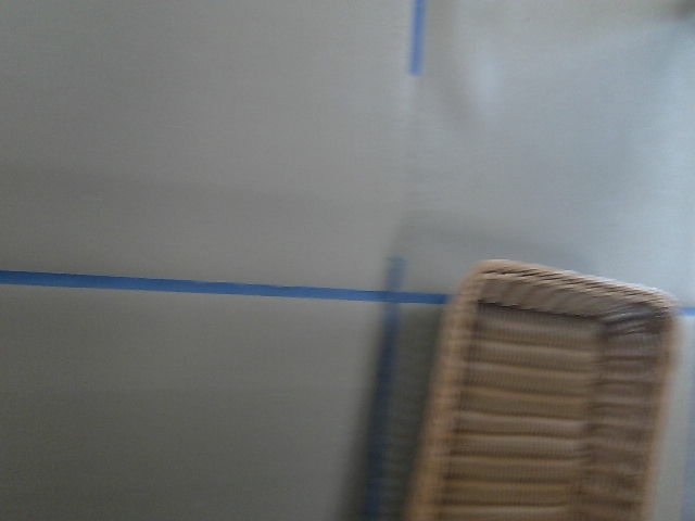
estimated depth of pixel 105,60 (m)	0.383
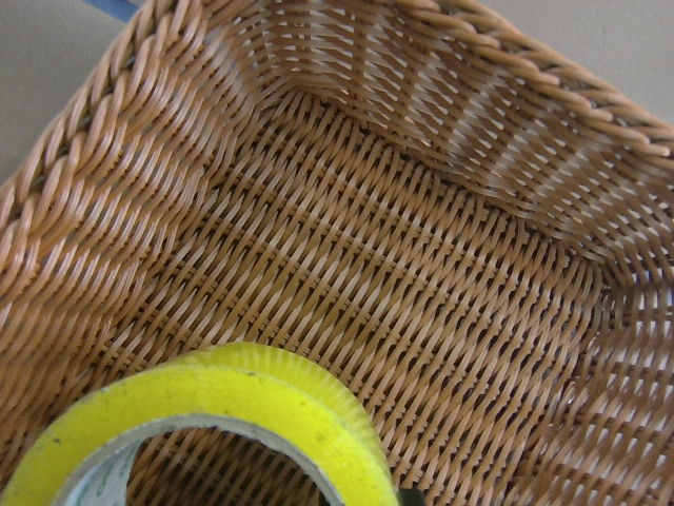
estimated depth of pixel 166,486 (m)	0.193
